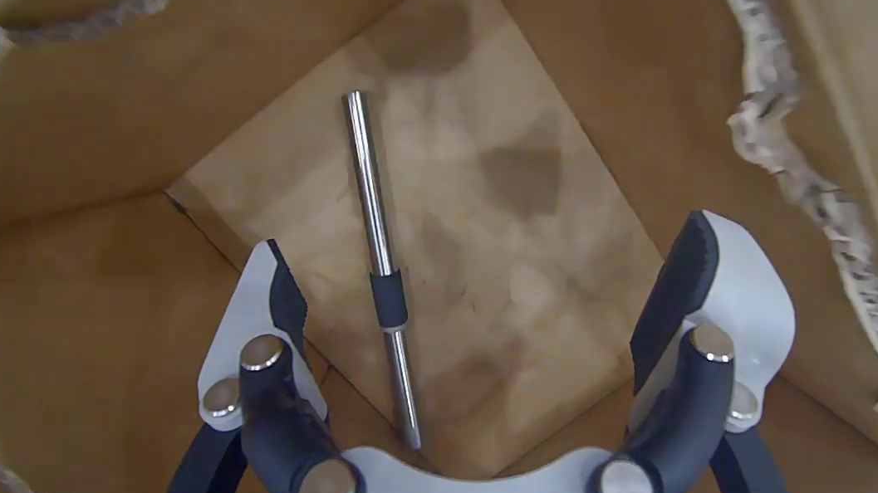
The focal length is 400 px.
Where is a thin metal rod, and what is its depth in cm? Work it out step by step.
Position in the image: (377, 251)
Opposite edges: (354, 90), (414, 449)
Apparent size = √((414 - 354)² + (449 - 90)²) = 364 px
Physical size ≈ 22.7 cm
Distance from the camera = focal length · physical size / apparent size = 400 · 22.7 / 364 = 24.9 cm
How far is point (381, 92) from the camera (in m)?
0.227
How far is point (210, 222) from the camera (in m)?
0.222
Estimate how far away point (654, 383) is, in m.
0.079
